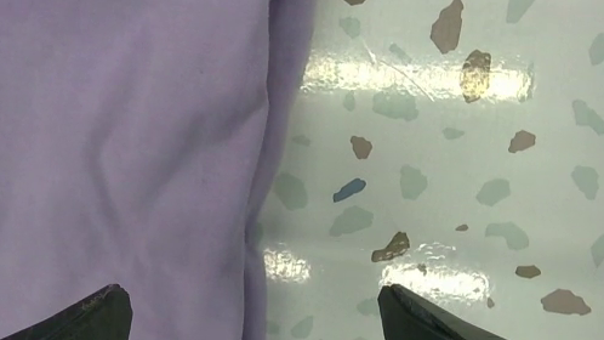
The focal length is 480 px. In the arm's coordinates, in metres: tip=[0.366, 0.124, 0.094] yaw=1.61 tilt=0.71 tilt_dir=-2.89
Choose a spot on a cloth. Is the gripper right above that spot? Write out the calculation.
Cloth: pixel (75, 102)
Where the gripper would land: (284, 244)
Offset right in the image ≈ -0.087 m
Offset up in the image ≈ 0.064 m
Image right, in the arm's axes = (cos(yaw), sin(yaw)) = (cos(1.61), sin(1.61)) = (-0.039, 0.999)
Image up, in the arm's axes = (-sin(yaw), cos(yaw)) = (-0.999, -0.039)
Move = offset right × image right + offset up × image up = -0.087 × (-0.039, 0.999) + 0.064 × (-0.999, -0.039) = (-0.061, -0.089) m
Target = tip + move = (0.366, 0.124) + (-0.061, -0.089) = (0.305, 0.035) m
Distance to move = √((-0.061)² + (-0.089)²) = 0.108 m
Lined up (within 0.02 m)? 0.108 ≥ 0.02, so no
